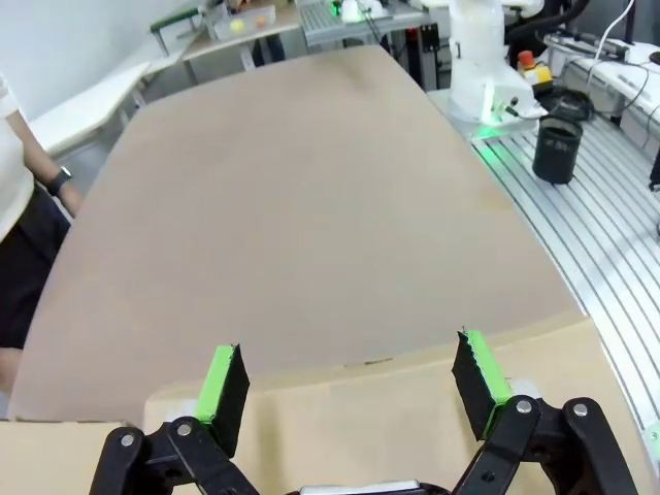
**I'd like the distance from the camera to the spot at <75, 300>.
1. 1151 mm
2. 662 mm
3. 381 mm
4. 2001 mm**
3

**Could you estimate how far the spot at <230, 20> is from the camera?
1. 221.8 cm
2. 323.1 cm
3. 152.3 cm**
3

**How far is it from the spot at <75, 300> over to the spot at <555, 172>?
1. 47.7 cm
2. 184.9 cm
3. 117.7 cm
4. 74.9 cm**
4

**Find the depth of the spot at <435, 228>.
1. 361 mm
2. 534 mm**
1

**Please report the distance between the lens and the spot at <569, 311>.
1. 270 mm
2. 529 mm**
1

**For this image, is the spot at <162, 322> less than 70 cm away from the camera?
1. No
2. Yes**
2

